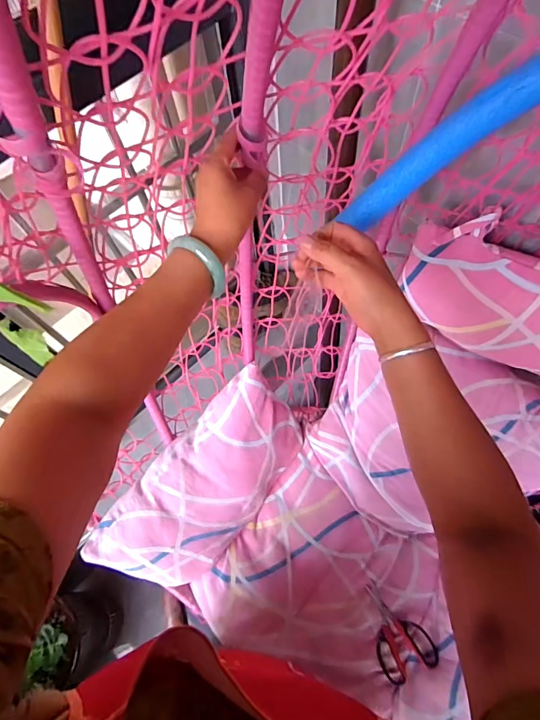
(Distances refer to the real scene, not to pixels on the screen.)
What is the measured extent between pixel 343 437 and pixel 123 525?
43.0cm

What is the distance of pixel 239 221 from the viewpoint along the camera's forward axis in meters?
0.378

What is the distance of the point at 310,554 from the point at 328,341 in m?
0.424

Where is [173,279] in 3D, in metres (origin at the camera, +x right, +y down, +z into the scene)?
(-0.084, -0.070, 0.355)

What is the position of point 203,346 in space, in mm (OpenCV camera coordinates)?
(-121, -25, 736)

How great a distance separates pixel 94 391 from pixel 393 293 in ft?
0.856

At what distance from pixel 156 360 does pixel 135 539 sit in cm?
47.8

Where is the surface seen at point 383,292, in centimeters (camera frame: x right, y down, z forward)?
(10.2, -6.1, 36.8)

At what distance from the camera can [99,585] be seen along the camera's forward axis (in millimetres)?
1268

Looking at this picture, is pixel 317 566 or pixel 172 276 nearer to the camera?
pixel 172 276

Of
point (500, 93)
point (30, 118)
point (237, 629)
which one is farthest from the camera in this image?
point (237, 629)

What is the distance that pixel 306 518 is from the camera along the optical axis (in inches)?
31.76

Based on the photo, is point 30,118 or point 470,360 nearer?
point 30,118

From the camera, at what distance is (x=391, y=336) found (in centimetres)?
37.7

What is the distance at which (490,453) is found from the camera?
0.351 metres

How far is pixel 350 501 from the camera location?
2.702ft

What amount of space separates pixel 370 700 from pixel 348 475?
1.215 feet

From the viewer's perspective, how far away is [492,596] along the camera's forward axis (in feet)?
0.901

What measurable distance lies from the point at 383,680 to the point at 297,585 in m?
0.203

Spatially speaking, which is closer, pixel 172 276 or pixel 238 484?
pixel 172 276

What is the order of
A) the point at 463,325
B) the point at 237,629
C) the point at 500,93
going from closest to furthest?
the point at 500,93
the point at 463,325
the point at 237,629

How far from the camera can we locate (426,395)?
1.198 feet

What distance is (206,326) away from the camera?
0.718m
